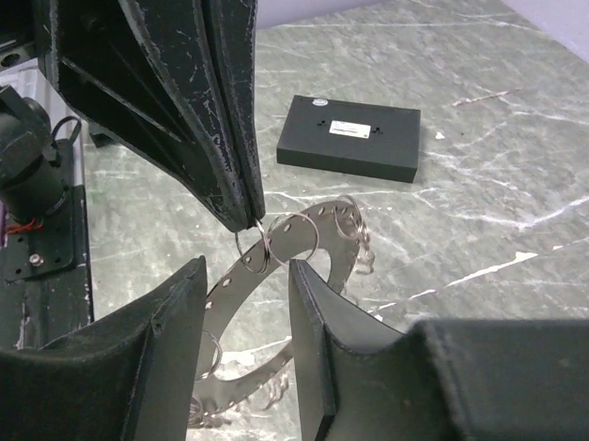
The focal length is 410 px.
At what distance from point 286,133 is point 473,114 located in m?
0.249

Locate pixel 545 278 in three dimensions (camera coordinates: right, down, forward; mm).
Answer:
(239, 55, 406)

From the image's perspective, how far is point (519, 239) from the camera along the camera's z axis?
0.431 metres

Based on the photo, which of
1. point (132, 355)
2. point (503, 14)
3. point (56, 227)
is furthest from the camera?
point (503, 14)

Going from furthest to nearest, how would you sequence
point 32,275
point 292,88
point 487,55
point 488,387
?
point 487,55 → point 292,88 → point 32,275 → point 488,387

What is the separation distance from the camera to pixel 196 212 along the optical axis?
1.474 ft

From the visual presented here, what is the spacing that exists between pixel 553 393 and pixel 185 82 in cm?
9.9

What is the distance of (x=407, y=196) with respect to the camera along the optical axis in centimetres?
46.3

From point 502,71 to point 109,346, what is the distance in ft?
2.161

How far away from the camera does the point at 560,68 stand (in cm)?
59.7

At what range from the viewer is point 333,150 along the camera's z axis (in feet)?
1.541

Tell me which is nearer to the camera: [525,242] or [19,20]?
[19,20]

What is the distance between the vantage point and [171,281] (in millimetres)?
119

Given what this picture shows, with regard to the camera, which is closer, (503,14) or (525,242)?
(525,242)

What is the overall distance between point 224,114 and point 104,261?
352mm

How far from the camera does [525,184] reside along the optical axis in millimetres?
474

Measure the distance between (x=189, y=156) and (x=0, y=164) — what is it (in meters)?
0.309

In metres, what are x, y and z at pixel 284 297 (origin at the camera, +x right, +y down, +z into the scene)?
(-0.011, 0.074, 0.391)

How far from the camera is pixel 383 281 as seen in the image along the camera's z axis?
0.401 meters

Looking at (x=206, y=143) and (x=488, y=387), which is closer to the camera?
(x=488, y=387)

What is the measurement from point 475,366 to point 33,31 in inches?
5.71

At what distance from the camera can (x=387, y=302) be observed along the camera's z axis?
0.389 m

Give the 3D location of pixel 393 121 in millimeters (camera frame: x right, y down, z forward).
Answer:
(117, -119, 496)
